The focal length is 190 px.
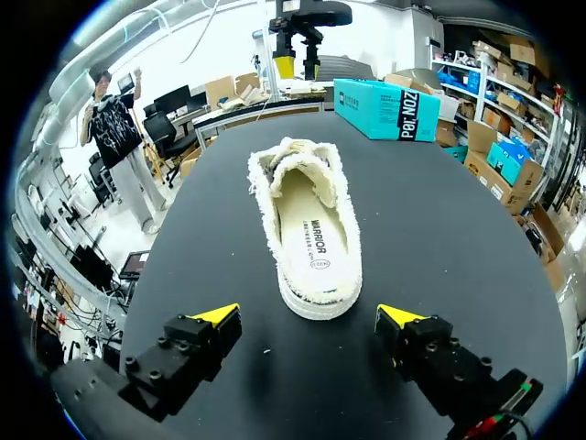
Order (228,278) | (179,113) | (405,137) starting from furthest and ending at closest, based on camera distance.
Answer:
(179,113)
(405,137)
(228,278)

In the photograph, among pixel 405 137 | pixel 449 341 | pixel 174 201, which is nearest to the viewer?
pixel 449 341

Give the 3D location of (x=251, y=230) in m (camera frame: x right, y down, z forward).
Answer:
(-0.071, -0.005, 0.246)

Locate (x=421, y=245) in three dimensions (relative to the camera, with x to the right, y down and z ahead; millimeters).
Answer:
(143, 14, 207)

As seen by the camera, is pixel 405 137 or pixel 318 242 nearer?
pixel 318 242

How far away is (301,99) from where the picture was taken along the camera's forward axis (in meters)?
1.13

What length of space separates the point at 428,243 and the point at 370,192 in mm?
118

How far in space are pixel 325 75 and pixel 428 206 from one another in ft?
10.19

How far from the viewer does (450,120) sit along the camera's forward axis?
4.127ft

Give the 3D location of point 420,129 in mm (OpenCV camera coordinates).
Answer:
(317, -288, 405)

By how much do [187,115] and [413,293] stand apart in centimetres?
301.7

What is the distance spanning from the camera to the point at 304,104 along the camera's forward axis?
115.1cm

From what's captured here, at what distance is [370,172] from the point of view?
1.051 ft

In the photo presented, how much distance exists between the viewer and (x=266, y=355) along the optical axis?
5.60 inches

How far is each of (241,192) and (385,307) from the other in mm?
285

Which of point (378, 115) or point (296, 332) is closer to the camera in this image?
point (296, 332)

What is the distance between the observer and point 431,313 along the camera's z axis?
15.1cm

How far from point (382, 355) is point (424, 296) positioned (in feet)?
0.25

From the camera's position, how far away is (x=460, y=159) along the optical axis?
3.907ft

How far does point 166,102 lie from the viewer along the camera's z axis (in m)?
1.74

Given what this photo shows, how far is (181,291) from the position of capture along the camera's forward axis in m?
0.19

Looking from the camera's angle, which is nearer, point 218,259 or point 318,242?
point 318,242

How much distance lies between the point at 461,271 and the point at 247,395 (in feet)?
0.86
